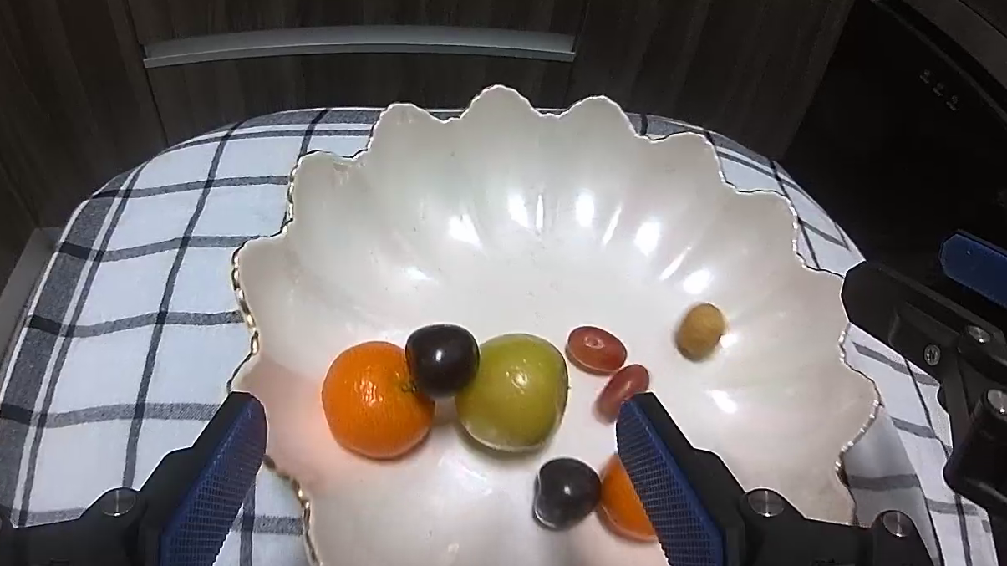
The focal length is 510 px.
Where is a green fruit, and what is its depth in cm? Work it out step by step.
Position in the image: (514, 400)
Edge pixels: (489, 446), (541, 338)
Span in pixels = √((541 - 489)² + (446 - 338)²) = 120 px
Physical span ≈ 4.7 cm
Depth = focal length × physical span / span in pixels = 510 × 4.7 / 120 = 20.0 cm
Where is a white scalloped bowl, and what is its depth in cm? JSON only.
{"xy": [500, 218], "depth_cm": 29.2}
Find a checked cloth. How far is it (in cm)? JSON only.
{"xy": [124, 358], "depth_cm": 22.7}
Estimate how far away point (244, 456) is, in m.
0.097
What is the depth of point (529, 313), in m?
0.264
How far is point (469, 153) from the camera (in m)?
0.285
